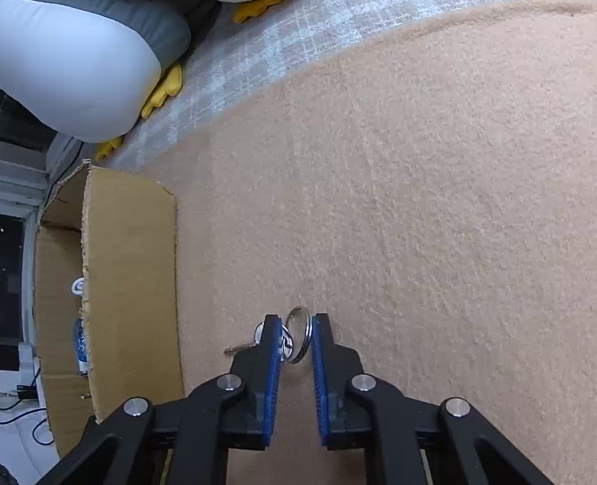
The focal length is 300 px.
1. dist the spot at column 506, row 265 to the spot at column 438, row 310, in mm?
31 mm
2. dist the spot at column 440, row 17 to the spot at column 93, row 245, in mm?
208 mm
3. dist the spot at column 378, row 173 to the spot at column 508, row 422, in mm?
115 mm
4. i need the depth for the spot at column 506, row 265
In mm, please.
91 mm
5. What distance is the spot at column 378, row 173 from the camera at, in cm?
12.1 cm
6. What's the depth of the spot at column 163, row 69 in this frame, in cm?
20.6 cm
